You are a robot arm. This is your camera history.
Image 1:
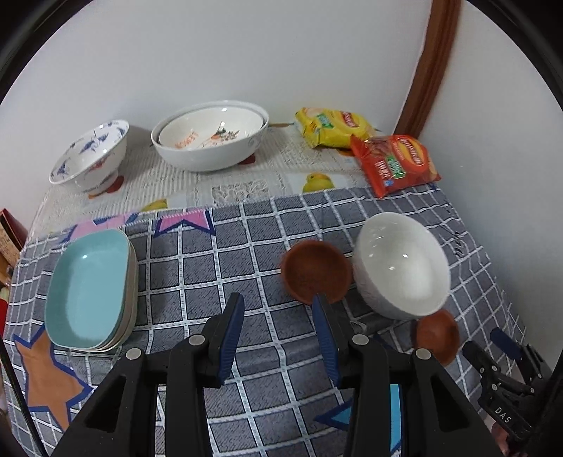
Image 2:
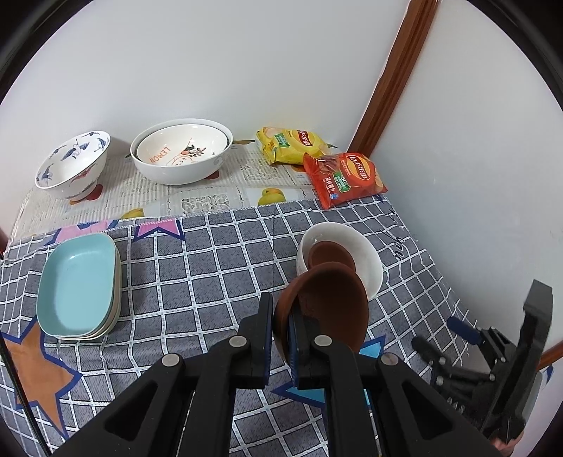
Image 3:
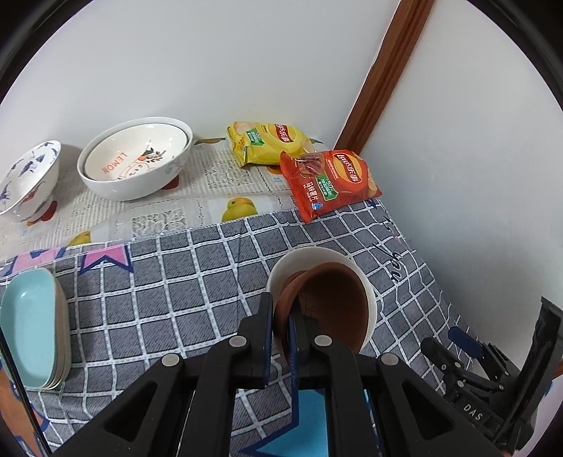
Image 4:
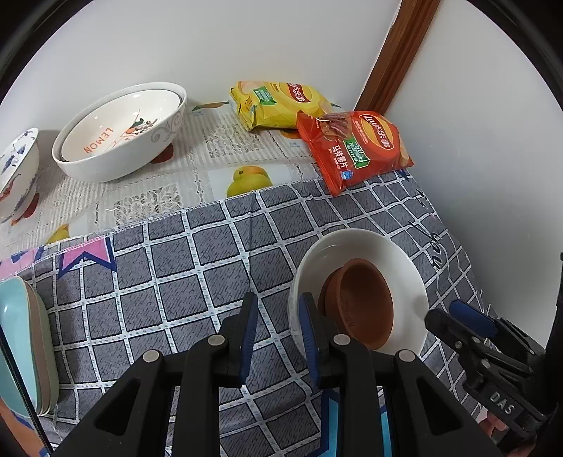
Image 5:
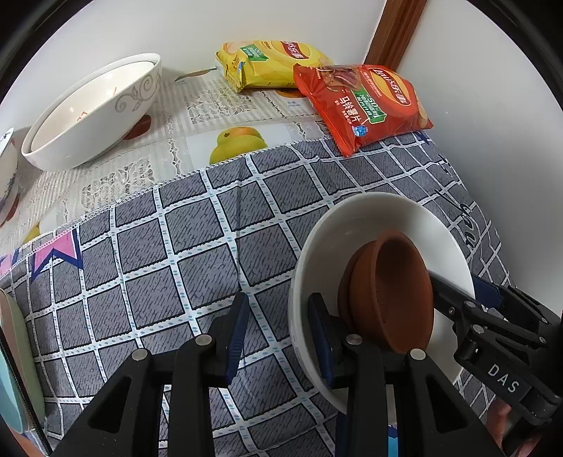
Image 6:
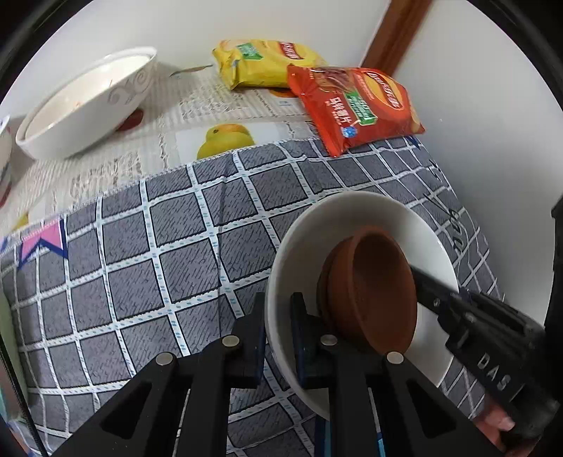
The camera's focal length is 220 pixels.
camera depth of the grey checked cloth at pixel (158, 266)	126mm
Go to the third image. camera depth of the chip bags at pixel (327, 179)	328mm
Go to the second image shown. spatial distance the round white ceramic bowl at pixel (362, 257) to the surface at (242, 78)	436mm
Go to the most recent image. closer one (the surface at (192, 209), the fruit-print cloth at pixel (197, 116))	The surface at (192, 209)
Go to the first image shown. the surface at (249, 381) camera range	168mm
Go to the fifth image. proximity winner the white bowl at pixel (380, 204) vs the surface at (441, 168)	The white bowl at pixel (380, 204)
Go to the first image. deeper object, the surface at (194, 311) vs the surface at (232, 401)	The surface at (194, 311)
